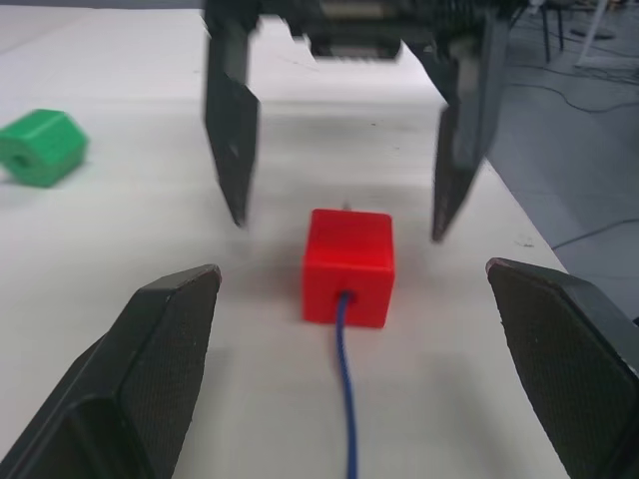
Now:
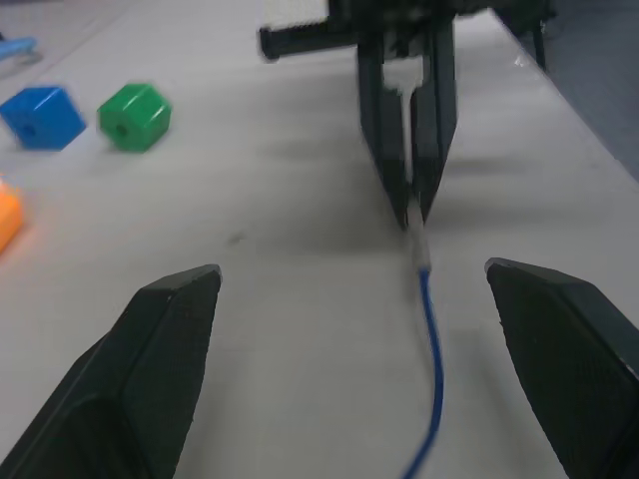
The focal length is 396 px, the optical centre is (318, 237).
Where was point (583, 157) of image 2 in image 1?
[512, 227]
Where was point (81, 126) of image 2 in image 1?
out of view
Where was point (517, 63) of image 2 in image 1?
hidden
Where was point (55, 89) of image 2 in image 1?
out of view
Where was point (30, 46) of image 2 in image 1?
out of view
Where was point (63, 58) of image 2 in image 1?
out of view
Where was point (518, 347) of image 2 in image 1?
on the gripper
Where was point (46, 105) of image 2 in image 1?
out of view
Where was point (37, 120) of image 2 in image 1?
out of view
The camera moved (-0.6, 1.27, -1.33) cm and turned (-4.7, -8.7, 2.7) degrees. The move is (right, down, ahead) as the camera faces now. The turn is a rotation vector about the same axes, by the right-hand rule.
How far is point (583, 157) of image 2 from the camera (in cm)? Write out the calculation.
Match in image 1: (512, 227)
Lens distortion: small
With the camera's turn undone = (512, 227) rotated by (4.7, 8.7, -2.7) degrees = (593, 180)
Shift in y = 180 - 157 = 23 px
Pixels from centre = 180 - 237 = -57 px
Depth = (focal length * move down - pixels from centre * move ahead) / shift = (396 * 1.27 - (-57) * (-1.33)) / 23 = (502.92 - 75.81) / 23 = 427.11 / 23 = 18.6 cm
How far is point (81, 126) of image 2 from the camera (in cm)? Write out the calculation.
Match in image 1: out of view, so can't triangulate
Depth by eye ≈ 25.5 cm
